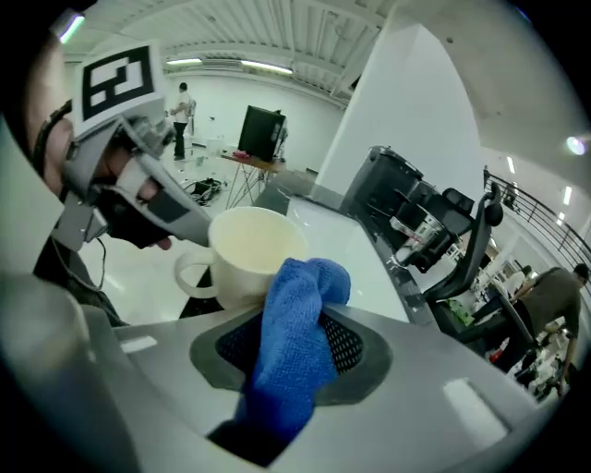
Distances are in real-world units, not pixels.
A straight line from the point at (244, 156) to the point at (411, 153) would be 71 inches long.
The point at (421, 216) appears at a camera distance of 47 inches.
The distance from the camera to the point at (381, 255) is 16 inches.
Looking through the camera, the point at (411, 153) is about 46 inches away.
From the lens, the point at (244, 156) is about 47 inches away.
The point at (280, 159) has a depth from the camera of 65 inches.
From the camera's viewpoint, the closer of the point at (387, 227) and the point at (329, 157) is the point at (329, 157).
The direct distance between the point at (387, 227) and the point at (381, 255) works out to 38 inches.
